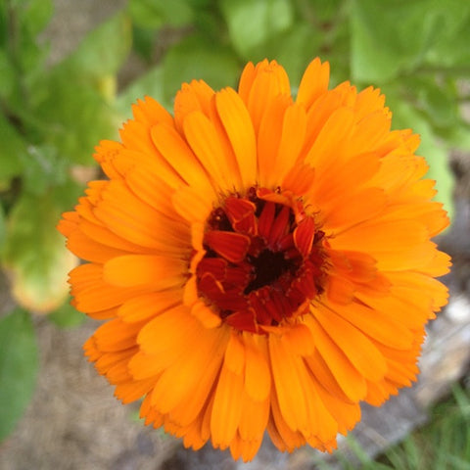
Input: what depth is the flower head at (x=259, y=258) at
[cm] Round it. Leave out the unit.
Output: 14
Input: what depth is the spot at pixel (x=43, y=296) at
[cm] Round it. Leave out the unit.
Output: 21
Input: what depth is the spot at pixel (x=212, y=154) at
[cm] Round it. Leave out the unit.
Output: 14
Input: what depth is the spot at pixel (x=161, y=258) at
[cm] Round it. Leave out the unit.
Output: 14
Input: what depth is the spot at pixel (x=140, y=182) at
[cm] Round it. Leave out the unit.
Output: 13
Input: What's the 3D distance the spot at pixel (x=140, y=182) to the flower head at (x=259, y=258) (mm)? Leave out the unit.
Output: 25
